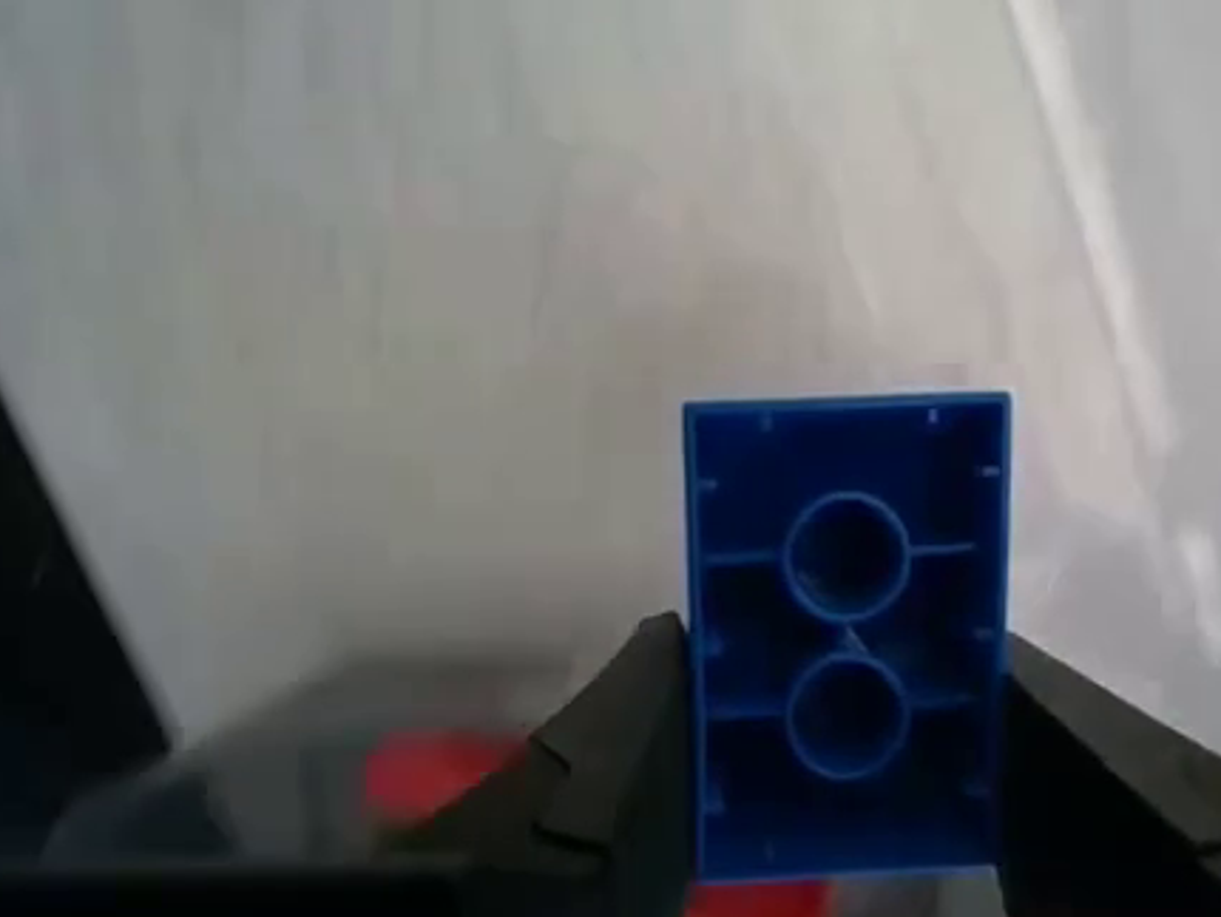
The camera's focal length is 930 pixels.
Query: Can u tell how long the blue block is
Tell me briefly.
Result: Best guess, 4.8 cm.
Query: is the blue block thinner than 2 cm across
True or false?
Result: false
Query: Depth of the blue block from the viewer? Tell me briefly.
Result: Roughly 9.5 cm from the viewpoint.
